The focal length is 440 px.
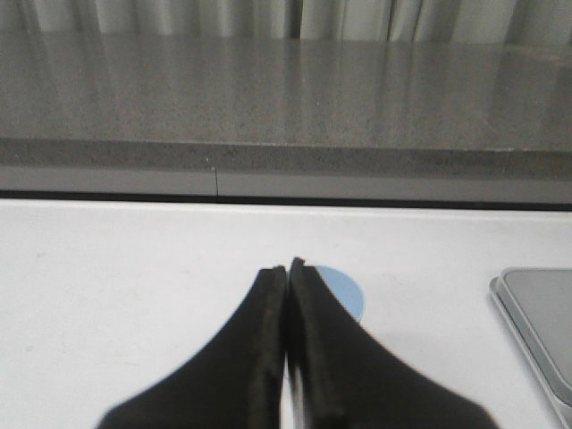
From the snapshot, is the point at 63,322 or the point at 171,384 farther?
the point at 63,322

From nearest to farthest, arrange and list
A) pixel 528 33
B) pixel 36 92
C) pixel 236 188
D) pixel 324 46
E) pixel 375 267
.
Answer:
pixel 375 267
pixel 236 188
pixel 36 92
pixel 324 46
pixel 528 33

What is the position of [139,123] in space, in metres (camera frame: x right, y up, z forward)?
(-0.199, 0.096, 0.596)

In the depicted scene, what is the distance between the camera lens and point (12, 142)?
55.5 cm

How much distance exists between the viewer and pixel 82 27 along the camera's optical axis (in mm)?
1107

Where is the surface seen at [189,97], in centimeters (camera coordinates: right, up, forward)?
(-15.2, 15.2, 69.0)

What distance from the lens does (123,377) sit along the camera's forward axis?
376mm

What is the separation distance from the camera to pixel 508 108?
0.67m

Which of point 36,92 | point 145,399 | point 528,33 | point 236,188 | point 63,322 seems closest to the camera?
point 145,399

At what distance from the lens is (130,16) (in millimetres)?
1076

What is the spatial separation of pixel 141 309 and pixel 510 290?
1.180 ft

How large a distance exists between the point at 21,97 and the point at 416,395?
761 millimetres

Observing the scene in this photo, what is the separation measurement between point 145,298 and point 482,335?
1.094 ft

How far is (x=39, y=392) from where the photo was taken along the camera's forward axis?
0.36 m

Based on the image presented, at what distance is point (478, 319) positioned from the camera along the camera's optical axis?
0.44m

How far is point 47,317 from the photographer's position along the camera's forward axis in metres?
0.43

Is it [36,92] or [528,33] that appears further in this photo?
[528,33]

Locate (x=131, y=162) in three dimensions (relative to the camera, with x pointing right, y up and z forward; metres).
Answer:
(-0.200, 0.042, 0.568)

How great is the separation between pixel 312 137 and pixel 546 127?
328 millimetres

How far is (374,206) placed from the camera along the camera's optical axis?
0.61 m

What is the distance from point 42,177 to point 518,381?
589 mm

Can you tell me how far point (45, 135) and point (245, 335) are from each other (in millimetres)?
567

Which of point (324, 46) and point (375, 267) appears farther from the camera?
point (324, 46)
